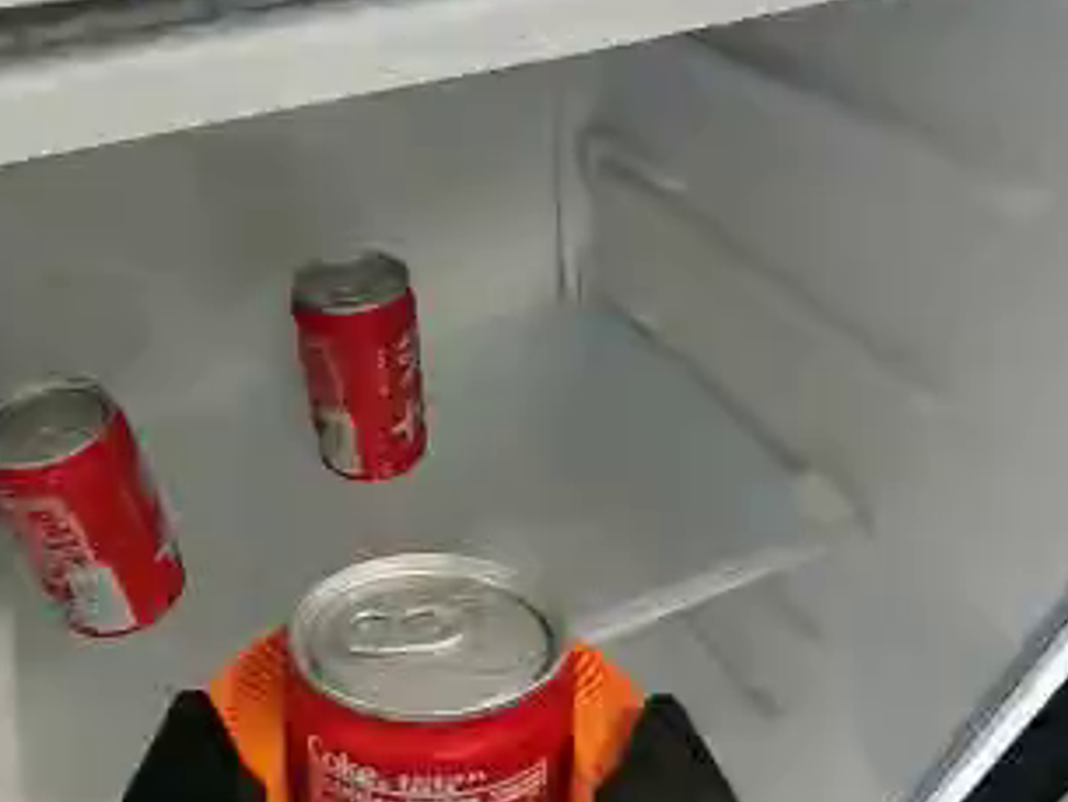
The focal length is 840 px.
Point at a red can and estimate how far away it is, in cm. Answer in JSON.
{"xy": [61, 464], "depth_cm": 30.4}
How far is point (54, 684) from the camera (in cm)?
35.3
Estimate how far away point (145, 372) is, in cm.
48.0
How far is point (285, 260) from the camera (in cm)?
48.4
